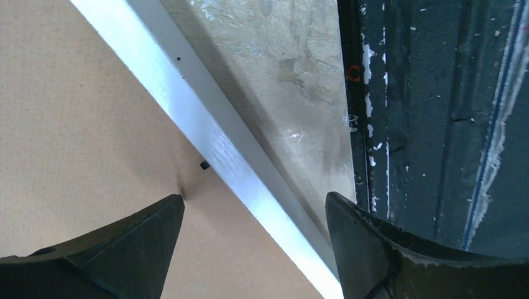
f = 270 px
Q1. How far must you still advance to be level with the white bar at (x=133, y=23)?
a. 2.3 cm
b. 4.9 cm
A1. a. 2.3 cm

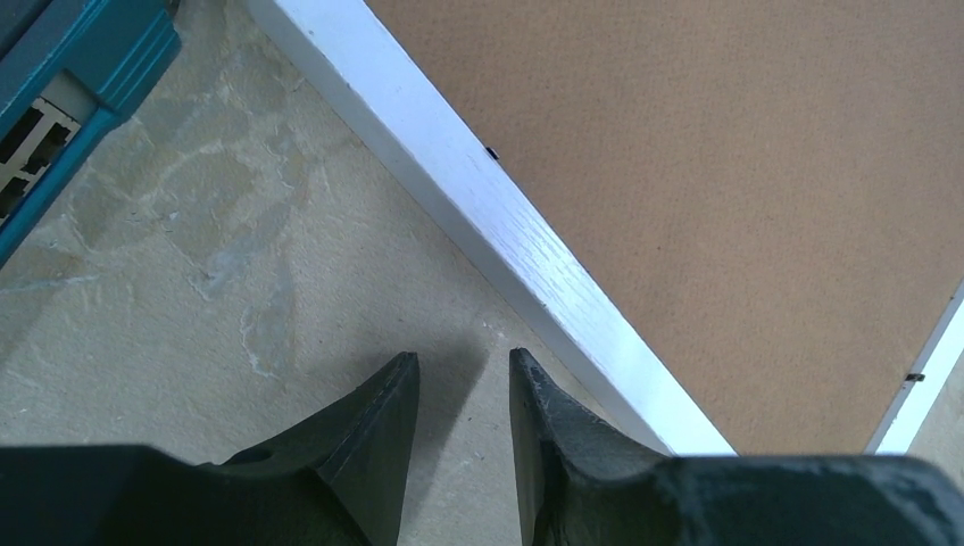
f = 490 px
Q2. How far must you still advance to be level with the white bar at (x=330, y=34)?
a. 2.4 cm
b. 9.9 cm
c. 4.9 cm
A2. c. 4.9 cm

